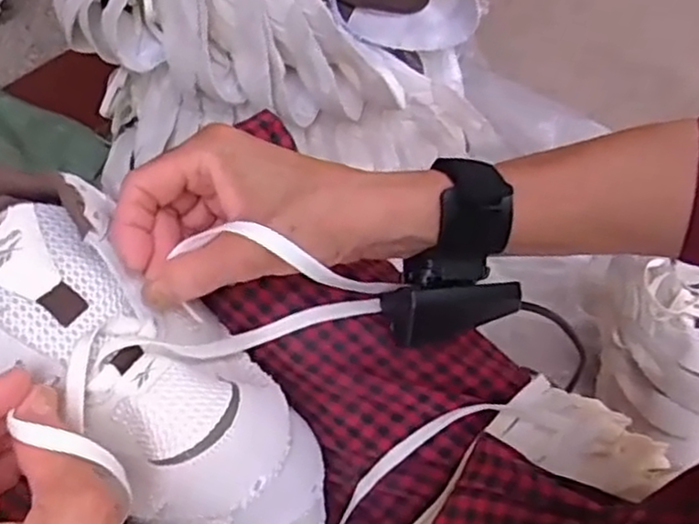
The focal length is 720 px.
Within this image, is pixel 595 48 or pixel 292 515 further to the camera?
pixel 595 48

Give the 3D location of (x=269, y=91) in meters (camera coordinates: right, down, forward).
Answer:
(-0.080, -0.170, 0.708)

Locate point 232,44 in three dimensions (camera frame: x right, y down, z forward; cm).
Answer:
(-11.9, -22.3, 72.3)

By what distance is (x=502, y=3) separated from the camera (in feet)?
4.107

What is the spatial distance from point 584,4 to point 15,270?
3.919 ft

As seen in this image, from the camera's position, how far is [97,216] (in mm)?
338

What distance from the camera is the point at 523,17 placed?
1258mm

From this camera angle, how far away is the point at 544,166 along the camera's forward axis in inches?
14.15

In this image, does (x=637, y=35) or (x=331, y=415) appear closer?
(x=331, y=415)

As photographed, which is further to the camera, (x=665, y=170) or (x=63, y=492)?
(x=665, y=170)

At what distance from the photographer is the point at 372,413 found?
1.270 ft

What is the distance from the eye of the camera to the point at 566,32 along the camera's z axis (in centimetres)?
125.4

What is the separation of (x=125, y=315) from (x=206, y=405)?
0.190ft

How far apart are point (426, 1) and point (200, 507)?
0.671 m

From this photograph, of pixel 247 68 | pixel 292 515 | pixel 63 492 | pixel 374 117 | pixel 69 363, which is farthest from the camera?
pixel 374 117

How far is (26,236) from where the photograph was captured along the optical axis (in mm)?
329

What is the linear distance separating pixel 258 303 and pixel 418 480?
0.126m

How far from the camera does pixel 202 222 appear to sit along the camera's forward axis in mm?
368

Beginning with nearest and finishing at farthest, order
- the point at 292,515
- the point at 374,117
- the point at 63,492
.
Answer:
the point at 63,492, the point at 292,515, the point at 374,117

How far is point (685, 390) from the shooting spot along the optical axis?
2.288ft

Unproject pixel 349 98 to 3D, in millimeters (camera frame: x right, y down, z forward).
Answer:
(0, -172, 750)

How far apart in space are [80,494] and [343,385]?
15.4 cm

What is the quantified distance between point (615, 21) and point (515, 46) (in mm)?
177
